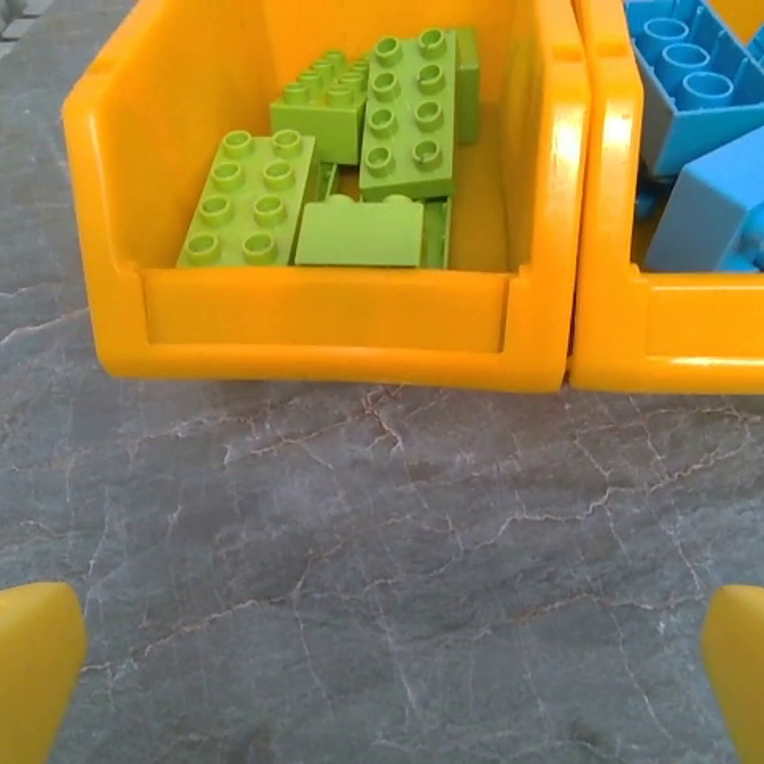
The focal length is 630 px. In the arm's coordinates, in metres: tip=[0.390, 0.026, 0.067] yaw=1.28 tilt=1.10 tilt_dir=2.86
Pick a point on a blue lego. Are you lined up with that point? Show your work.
Blue lego: pixel (761, 206)
Going straight down, the gripper lands at: (402, 693)
Gap right in the picture ≈ 0.084 m
Gap up in the picture ≈ 0.088 m
Picture right, in the arm's axes = (cos(yaw), sin(yaw)) = (cos(1.28), sin(1.28)) = (0.287, 0.958)
Picture up, in the arm's axes = (-sin(yaw), cos(yaw)) = (-0.958, 0.287)
Move = gap right × picture right + gap up × picture up = 0.084 × (0.287, 0.958) + 0.088 × (-0.958, 0.287) = (-0.060, 0.106) m
Target = tip + move = (0.390, 0.026) + (-0.060, 0.106) = (0.330, 0.132) m
Length of the move = √((-0.060)² + 0.106²) = 0.122 m
Lined up (within 0.02 m)? 0.122 ≥ 0.02, so no
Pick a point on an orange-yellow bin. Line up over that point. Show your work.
Orange-yellow bin: pixel (191, 70)
Going straight down, the gripper lands at: (402, 693)
Gap right in the picture ≈ -0.061 m
Gap up in the picture ≈ 0.160 m
Picture right, in the arm's axes = (cos(yaw), sin(yaw)) = (cos(1.28), sin(1.28)) = (0.287, 0.958)
Picture up, in the arm's axes = (-sin(yaw), cos(yaw)) = (-0.958, 0.287)
Move = gap right × picture right + gap up × picture up = -0.061 × (0.287, 0.958) + 0.160 × (-0.958, 0.287) = (-0.171, -0.013) m
Target = tip + move = (0.390, 0.026) + (-0.171, -0.013) = (0.219, 0.013) m
Length of the move = √((-0.171)² + (-0.013)²) = 0.171 m
Already lined up (within 0.02 m)? 0.171 ≥ 0.02, so no
